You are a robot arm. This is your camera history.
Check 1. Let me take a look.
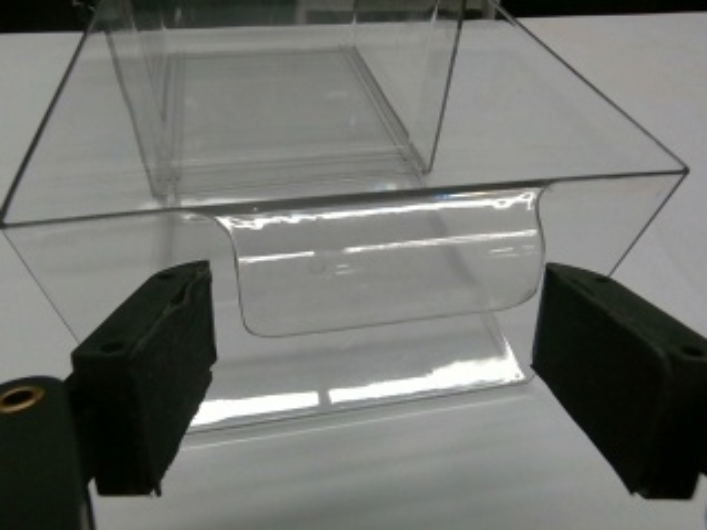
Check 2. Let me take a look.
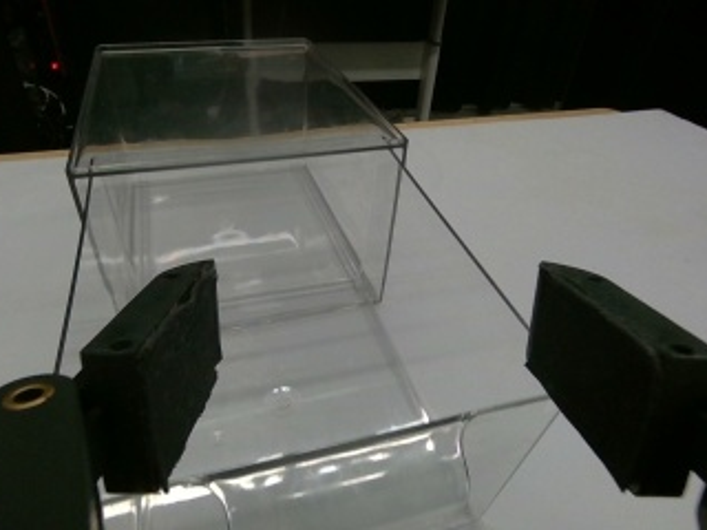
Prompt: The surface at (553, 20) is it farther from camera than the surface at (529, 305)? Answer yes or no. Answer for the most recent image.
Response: yes

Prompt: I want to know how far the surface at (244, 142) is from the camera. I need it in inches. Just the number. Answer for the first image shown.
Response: 11.7

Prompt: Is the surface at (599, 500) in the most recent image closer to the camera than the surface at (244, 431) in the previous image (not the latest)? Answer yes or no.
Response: no

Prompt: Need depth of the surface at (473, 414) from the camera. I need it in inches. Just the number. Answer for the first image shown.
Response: 7.0

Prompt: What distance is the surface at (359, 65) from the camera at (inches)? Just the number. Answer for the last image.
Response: 69.8

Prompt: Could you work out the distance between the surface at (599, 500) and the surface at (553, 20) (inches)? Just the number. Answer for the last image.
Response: 75.7

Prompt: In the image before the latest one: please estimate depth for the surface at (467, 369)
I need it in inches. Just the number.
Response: 7.4

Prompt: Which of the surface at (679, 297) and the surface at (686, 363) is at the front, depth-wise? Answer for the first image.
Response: surface at (686, 363)

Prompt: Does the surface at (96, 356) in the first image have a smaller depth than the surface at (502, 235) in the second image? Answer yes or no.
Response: yes

